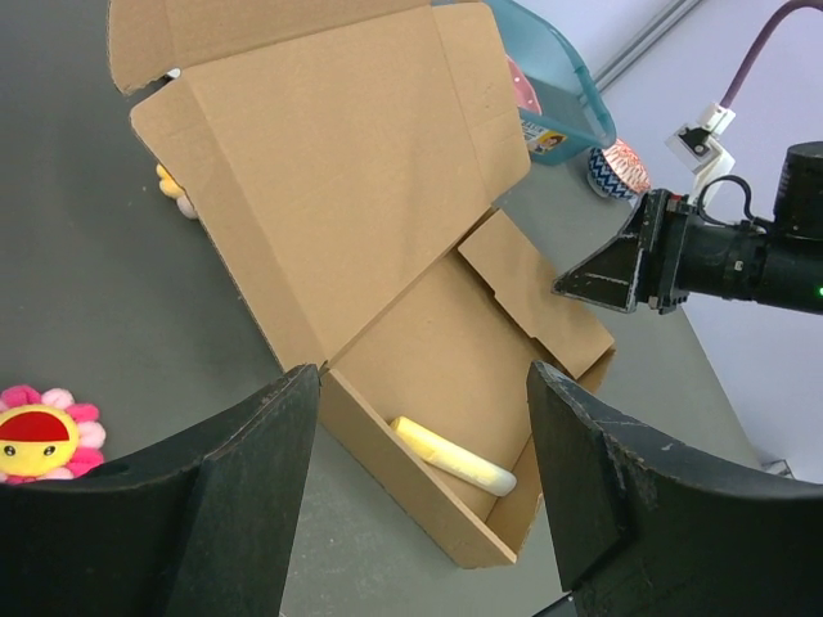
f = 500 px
How far is the paper box at pixel <338, 138> displaced sideways from the gripper fingers?
left 0.056m

The paper box at pixel <338, 138> is how far from the camera?
0.332m

